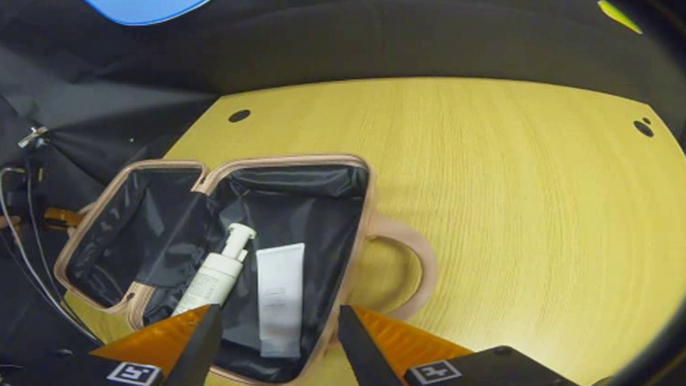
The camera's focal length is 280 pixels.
> What distance separates the white tube at (280, 296) from the camera? Use cm. Roughly is fine. Answer in a sentence.
The white tube at (280, 296) sits 28 centimetres from the camera.
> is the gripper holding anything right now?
No, the jaws are open with nothing between them.
> how far apart the white tube at (280, 296) and the white pump bottle at (217, 278)
Use cm. Roughly is fine. Answer in a sentence.
The distance separating the white tube at (280, 296) and the white pump bottle at (217, 278) is roughly 8 centimetres.
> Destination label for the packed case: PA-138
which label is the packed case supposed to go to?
The packed case goes to PA-138.
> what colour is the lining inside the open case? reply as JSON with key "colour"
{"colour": "black"}
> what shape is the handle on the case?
Curved, like a U-shaped loop
> Estimate depth: the white pump bottle at (217, 278). Use cm. Roughly is fine. Answer in a sentence.
The distance between the lens and the white pump bottle at (217, 278) is 28 centimetres.
> how about the pink suitcase at (364, 232), is it farther than 40 centimetres from the camera
Nope.
